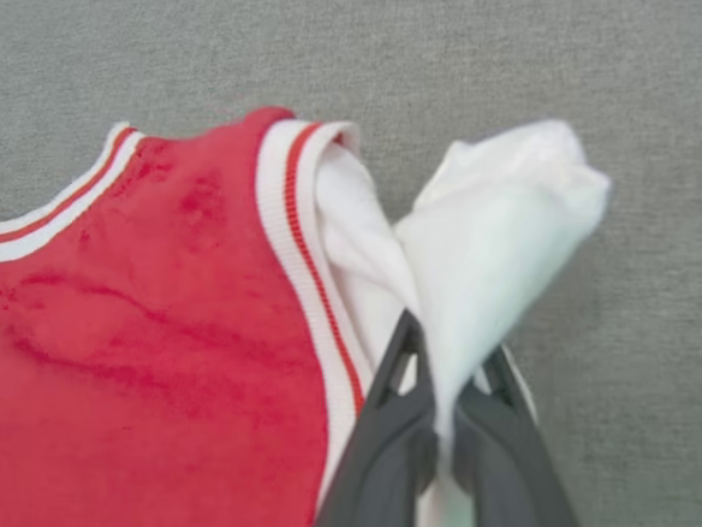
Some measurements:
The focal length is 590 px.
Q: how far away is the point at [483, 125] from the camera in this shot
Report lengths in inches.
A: Around 8.0 in.
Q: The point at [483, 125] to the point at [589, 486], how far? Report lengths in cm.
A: 12.2 cm or so.
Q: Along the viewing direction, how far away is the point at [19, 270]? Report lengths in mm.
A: Estimated at 227 mm.
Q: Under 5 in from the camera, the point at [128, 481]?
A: No
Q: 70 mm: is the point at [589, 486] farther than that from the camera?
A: Yes
